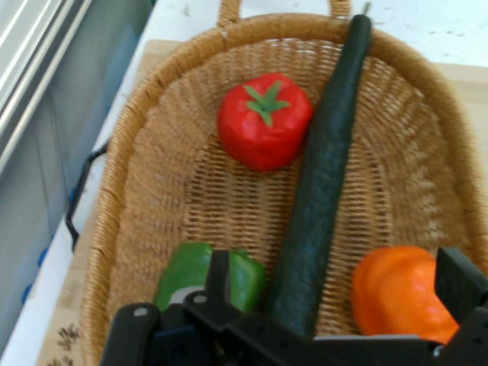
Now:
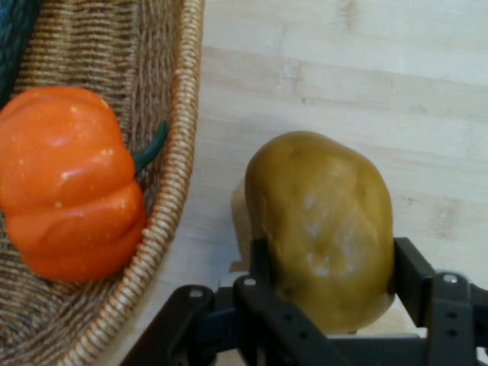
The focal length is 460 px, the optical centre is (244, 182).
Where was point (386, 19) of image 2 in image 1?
out of view
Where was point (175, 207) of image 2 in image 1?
out of view
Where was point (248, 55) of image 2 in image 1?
hidden
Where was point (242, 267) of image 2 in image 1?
out of view
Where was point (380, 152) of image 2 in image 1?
out of view
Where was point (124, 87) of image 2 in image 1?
[388, 227]
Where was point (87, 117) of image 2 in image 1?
hidden
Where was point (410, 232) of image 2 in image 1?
out of view
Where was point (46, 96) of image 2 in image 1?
[412, 259]
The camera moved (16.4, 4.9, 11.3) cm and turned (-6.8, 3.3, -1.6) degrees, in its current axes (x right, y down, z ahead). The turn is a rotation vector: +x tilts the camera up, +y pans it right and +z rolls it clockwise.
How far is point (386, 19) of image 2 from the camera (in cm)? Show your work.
Match in image 1: out of view, so can't triangulate
Depth ≈ 29.5 cm
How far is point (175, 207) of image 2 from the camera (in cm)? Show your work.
Match in image 1: out of view, so can't triangulate
Depth ≈ 17.7 cm
